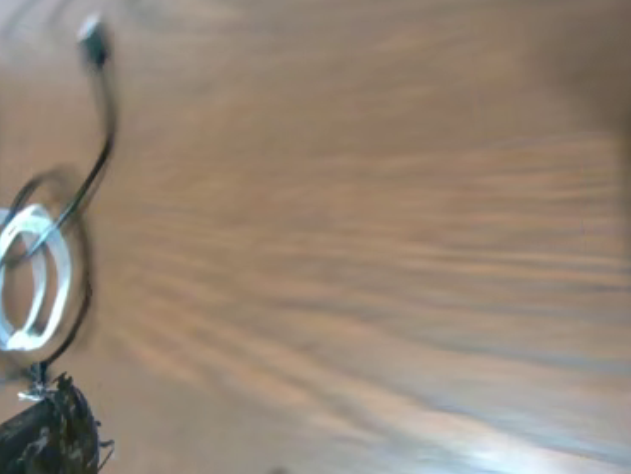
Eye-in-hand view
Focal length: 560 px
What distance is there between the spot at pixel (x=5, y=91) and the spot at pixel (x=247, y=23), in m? I get 0.302 m.
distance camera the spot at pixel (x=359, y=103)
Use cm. Its depth is about 27.2 cm.
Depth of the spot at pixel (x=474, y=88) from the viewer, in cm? 23.5 cm or so.
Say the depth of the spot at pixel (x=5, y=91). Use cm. I'd estimate 51.5 cm.
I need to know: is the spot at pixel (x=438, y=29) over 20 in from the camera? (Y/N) N
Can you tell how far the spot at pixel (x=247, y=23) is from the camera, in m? I'd say 0.330 m.
